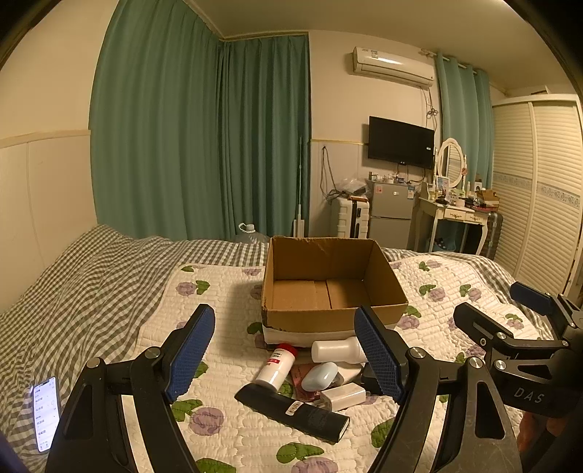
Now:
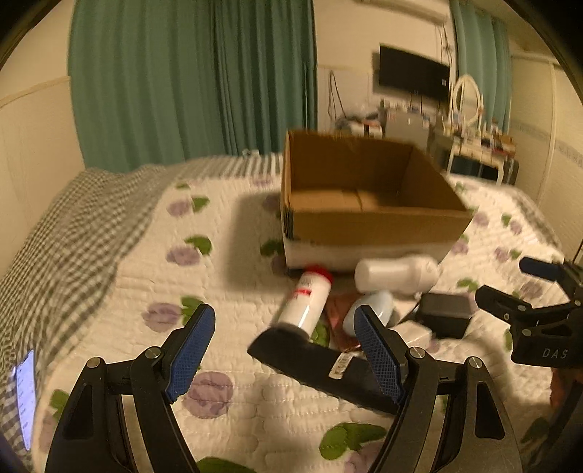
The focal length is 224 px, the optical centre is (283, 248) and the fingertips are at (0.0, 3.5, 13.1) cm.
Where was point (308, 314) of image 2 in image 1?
[277, 376]
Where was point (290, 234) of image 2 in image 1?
[266, 324]
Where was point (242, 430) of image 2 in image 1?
[228, 444]
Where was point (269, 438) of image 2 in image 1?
[245, 449]
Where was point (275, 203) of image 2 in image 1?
[260, 292]
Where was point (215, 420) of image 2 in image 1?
[210, 437]
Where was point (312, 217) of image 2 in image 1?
[280, 315]
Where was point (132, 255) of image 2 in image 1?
[150, 322]
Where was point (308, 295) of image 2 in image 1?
[277, 364]
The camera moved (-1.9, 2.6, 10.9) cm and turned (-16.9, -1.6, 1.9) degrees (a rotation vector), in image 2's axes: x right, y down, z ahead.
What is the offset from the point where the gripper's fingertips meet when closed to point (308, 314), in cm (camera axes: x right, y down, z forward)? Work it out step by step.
In image 1: (277, 376)
Lens distortion: large, but it has little effect on this depth
With the camera's turn undone = (277, 376) rotated by (16.9, 1.6, -1.9) degrees = (286, 299)
Shift in x = 286 - 308 = -22 px
Pixels from centre = 286 - 283 = 3 px
Depth = (focal length * move right - pixels from centre * move ahead) / shift = (224 * (-1.9) - 3 * 10.9) / (-22) = (-425.6 - 32.7) / (-22) = -458.3 / (-22) = 20.8 cm
Right of the camera ~ 2.4 cm
Down from the camera ~ 6.3 cm
From the fingertips = (right, down, depth) - fingertips = (2.4, 6.3, 20.8) - (0.0, 3.5, 13.1) = (2.4, 2.8, 7.7) cm
Is that point where the fingertips would close? no
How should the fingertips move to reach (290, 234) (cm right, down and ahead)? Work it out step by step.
In image 1: (266, 324)
Lens distortion: too large to triangulate
Depth by eye ~ 19.9 cm
Right of the camera = (x - centre x) * depth / focal length = (290 - 283) * 19.9 / 224 = 0.6 cm
Down from the camera = (y - centre y) * depth / focal length = (234 - 248) * 19.9 / 224 = -1.2 cm
From the fingertips = (right, down, depth) - fingertips = (0.6, -1.2, 19.9) - (0.0, 3.5, 13.1) = (0.6, -4.7, 6.8) cm
Is that point where the fingertips would close? no
